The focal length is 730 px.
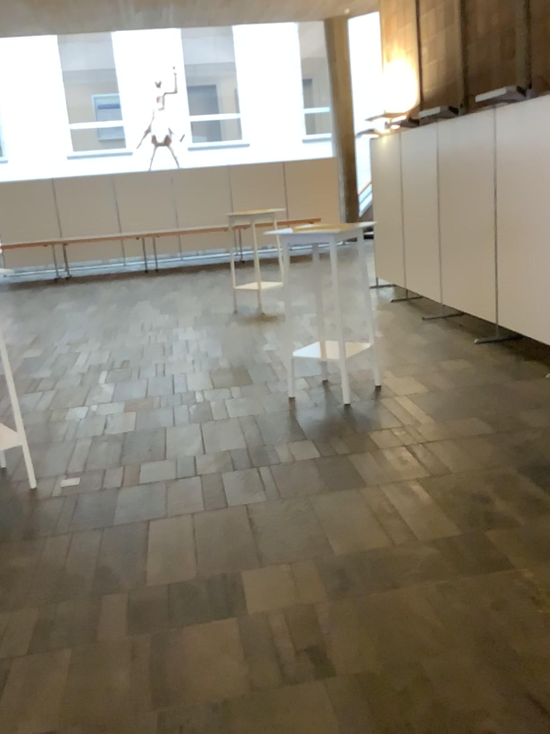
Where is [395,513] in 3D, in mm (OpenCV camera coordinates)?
(543, 660, 3288)

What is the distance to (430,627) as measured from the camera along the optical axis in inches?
97.0

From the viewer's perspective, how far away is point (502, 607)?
8.31 ft

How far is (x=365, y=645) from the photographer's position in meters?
2.41

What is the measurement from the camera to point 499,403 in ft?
15.0

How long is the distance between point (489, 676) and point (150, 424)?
3.03 metres

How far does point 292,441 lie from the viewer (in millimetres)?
4316

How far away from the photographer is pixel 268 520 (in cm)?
335

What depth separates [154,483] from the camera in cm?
389

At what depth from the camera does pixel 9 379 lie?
4191 mm

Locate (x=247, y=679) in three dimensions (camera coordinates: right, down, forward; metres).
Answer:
(-0.08, 0.97, 2.31)

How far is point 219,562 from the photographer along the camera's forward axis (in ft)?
9.91

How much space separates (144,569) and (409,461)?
4.99ft

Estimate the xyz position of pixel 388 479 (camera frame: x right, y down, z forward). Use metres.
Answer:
(0.57, 0.56, 3.66)

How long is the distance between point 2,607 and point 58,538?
0.55 meters
